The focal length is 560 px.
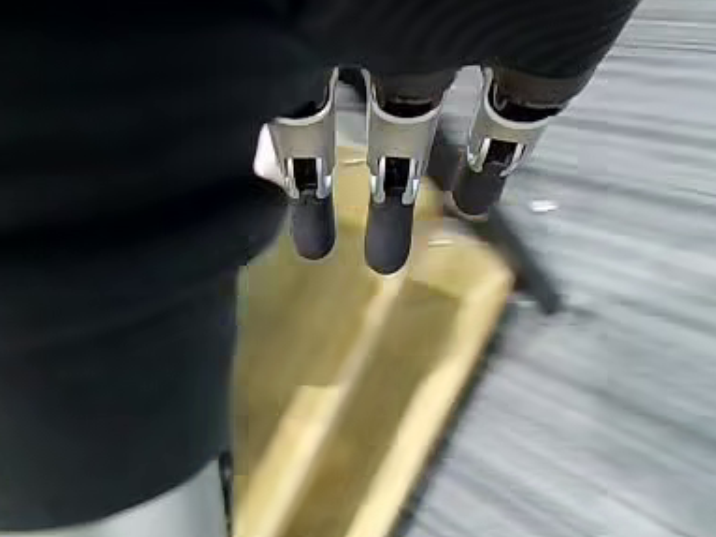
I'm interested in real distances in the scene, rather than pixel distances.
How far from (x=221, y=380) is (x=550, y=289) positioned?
55.2 cm

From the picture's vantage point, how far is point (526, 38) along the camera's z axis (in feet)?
0.225

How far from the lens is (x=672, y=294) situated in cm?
55.3

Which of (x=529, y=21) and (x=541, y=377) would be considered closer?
(x=529, y=21)

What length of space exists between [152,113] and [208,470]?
0.122ft

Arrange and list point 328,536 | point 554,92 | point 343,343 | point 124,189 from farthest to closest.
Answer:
point 328,536 → point 343,343 → point 554,92 → point 124,189

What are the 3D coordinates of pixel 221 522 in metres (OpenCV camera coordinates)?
(-0.016, 0.030, 0.065)

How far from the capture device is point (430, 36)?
0.066m

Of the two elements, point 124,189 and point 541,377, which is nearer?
point 124,189

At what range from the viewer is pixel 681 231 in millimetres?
566

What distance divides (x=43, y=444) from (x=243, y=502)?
382 mm

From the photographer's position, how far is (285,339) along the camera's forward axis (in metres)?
0.414

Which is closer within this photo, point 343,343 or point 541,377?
point 343,343

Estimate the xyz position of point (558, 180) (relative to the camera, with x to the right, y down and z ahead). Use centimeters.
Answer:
(22.7, -10.1, 65.1)

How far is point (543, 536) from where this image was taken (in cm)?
54.3

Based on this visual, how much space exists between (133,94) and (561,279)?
24.22 inches

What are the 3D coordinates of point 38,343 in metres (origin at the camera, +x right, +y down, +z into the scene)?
(-0.027, 0.006, 0.047)

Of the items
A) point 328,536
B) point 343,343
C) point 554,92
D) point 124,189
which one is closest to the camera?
point 124,189

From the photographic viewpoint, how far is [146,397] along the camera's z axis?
0.173 ft

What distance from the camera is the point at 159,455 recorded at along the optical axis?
0.055 metres

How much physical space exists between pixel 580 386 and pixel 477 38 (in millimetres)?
563

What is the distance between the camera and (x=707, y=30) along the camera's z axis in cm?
61.5

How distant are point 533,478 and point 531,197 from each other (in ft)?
1.012
